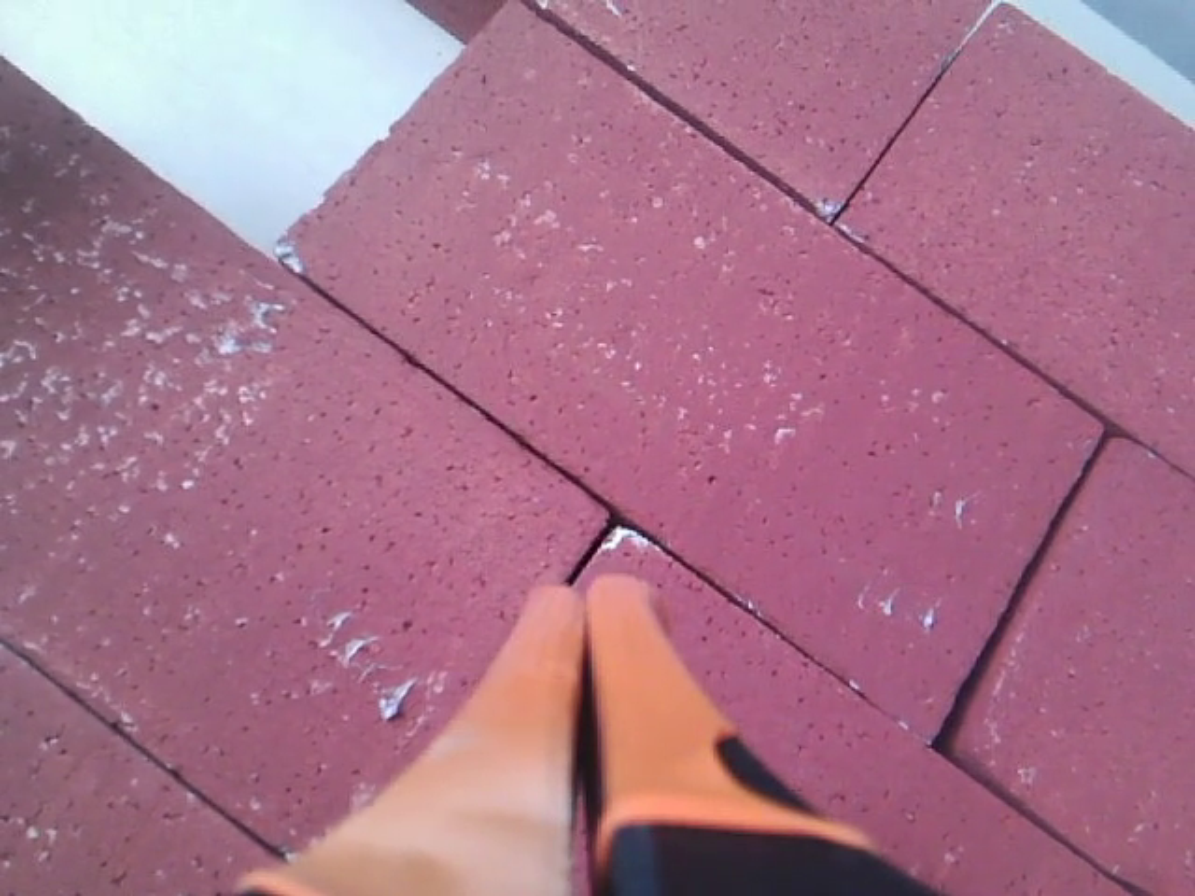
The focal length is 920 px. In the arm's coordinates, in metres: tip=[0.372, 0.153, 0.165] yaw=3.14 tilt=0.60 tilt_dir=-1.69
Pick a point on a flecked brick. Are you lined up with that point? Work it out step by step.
Flecked brick: at (740, 381)
Spot straight below the gripper: (544, 639)
Error right in the image ~ 0.058 m
Error up in the image ~ 0.077 m
Image right, in the arm's axes = (cos(yaw), sin(yaw)) = (cos(3.14), sin(3.14)) = (-1.000, 0.002)
Image up, in the arm's axes = (-sin(yaw), cos(yaw)) = (-0.002, -1.000)
Move = error right * image right + error up * image up = 0.058 * (-1.000, 0.002) + 0.077 * (-0.002, -1.000) = (-0.058, -0.077) m
New position = tip + move = (0.372, 0.153) + (-0.058, -0.077) = (0.314, 0.076) m
Length of the move = sqrt((-0.058)**2 + (-0.077)**2) = 0.096 m
Lined up (within 0.02 m)? 0.096 >= 0.02, so no
